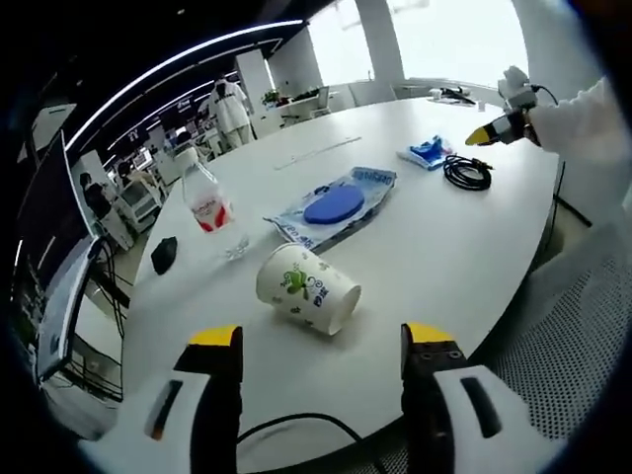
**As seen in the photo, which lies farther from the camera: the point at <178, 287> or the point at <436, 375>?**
The point at <178, 287>.

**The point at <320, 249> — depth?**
279 millimeters.

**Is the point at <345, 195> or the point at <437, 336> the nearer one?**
The point at <437, 336>.

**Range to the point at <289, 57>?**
4049 millimeters.

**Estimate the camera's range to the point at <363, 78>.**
2847 millimeters.

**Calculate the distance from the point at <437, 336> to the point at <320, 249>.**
207 millimeters.

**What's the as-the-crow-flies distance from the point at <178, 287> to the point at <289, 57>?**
6191 millimeters.

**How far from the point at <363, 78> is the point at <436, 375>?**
4016 millimeters.

